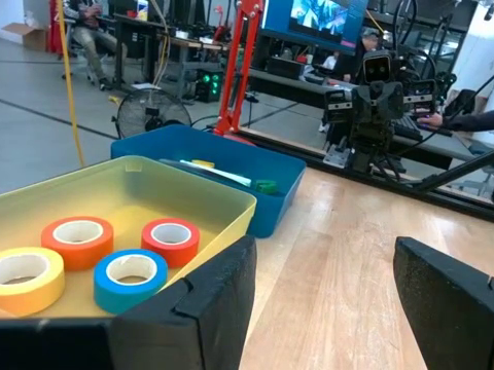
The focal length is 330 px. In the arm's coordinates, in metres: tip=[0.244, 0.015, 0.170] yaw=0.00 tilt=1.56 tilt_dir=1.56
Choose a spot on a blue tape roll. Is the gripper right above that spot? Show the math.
Blue tape roll: at (132, 262)
Where the gripper would land: below the picture
Error right in the picture ≈ -0.128 m
Error up in the picture ≈ 0.169 m
Picture right, in the arm's axes = (cos(yaw), sin(yaw)) = (cos(0.00), sin(0.00)) = (1.000, 0.000)
Picture up, in the arm's axes = (-sin(yaw), cos(yaw)) = (0.000, 1.000)
Move = error right * picture right + error up * picture up = -0.128 * (1.000, 0.000) + 0.169 * (0.000, 1.000) = (-0.128, 0.169) m
New position = tip + move = (0.244, 0.015) + (-0.128, 0.169) = (0.116, 0.184) m
Distance to move = sqrt((-0.128)^2 + 0.169^2) = 0.212 m
Lined up (within 0.02 m)? 0.212 >= 0.02, so no
